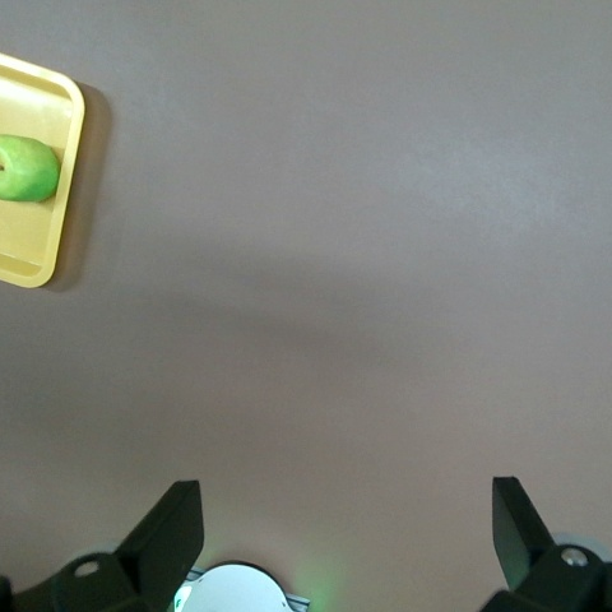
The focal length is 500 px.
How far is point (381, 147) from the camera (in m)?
0.597
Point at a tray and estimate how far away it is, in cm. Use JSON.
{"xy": [21, 262], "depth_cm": 63.9}
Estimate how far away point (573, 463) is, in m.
0.660
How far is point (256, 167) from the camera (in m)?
0.608
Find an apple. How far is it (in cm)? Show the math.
Position in the image: (17, 170)
Edge pixels: (11, 200), (20, 137)
Size in pixels = √((20 − 11)² + (200 − 137)²) = 64 px
Real size ≈ 7.3 cm
Depth = focal length × real size / size in pixels = 500 × 7.3 / 64 = 57.0 cm
